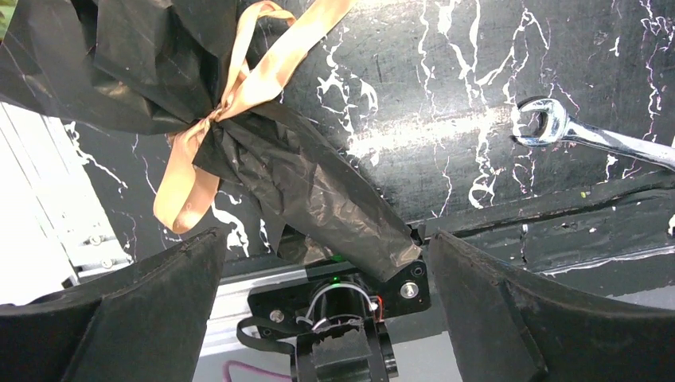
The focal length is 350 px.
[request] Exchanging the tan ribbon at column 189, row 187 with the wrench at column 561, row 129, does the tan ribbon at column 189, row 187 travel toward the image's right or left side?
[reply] right
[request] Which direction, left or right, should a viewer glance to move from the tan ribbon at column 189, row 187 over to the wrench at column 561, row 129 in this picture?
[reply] right
